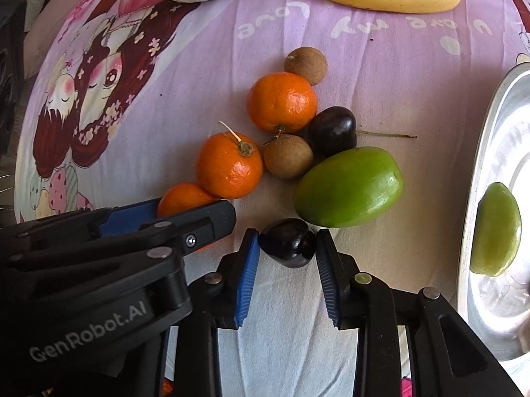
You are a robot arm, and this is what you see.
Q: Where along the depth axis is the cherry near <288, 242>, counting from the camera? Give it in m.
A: 0.106 m
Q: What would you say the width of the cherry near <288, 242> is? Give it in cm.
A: 2.7 cm
